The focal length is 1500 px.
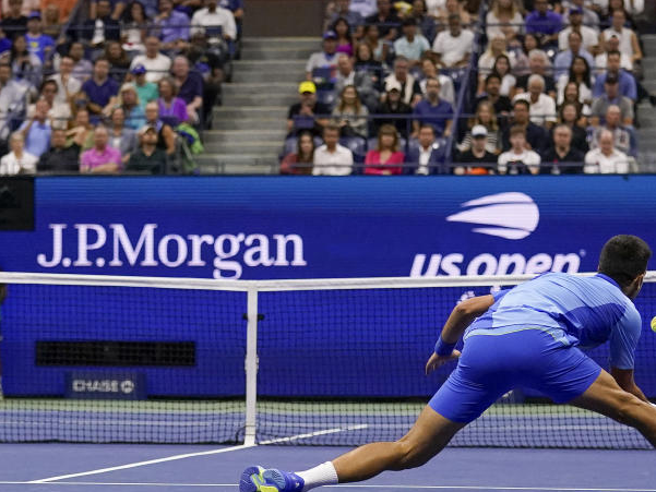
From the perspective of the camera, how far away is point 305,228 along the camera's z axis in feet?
54.6

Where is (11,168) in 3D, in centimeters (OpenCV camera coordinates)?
(-379, -93, 1804)

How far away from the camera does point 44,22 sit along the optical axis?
22239 millimetres

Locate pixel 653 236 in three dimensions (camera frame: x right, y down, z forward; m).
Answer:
(3.52, -0.11, 16.22)

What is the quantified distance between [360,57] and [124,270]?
4.63 m

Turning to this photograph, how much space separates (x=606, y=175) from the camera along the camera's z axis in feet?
53.2

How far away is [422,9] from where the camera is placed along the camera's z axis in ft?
68.6

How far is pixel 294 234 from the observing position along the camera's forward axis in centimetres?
1666

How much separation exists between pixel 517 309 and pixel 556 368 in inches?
15.3

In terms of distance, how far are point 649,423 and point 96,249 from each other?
32.6 ft

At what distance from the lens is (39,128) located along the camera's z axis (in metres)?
18.7

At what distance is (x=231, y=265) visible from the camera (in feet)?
54.9

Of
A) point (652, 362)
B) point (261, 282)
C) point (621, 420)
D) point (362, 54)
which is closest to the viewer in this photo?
point (621, 420)

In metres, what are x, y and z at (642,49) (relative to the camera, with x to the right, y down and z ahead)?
(4.37, -2.73, 20.86)

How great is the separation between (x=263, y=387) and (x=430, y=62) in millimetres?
4886

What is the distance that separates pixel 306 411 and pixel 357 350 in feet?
3.20

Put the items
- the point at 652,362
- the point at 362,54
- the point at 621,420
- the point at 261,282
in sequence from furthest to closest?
the point at 362,54
the point at 652,362
the point at 261,282
the point at 621,420

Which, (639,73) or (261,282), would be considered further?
(639,73)

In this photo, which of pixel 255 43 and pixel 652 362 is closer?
pixel 652 362

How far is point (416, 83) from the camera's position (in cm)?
1879

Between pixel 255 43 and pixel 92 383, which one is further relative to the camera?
pixel 255 43

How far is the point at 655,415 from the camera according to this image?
807 centimetres

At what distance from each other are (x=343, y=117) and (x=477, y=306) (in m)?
9.95
